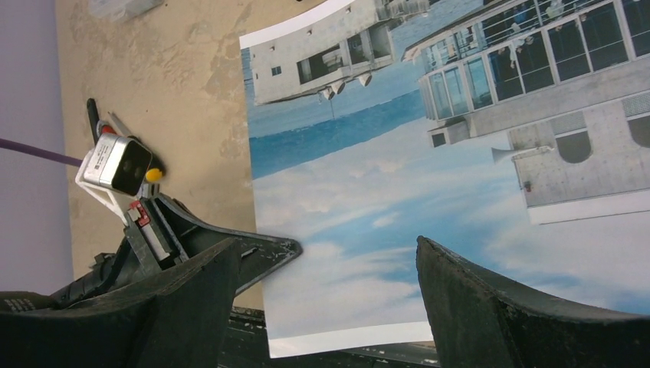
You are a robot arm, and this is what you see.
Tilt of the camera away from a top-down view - 35°
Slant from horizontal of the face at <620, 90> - 1°
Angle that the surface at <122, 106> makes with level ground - 0°
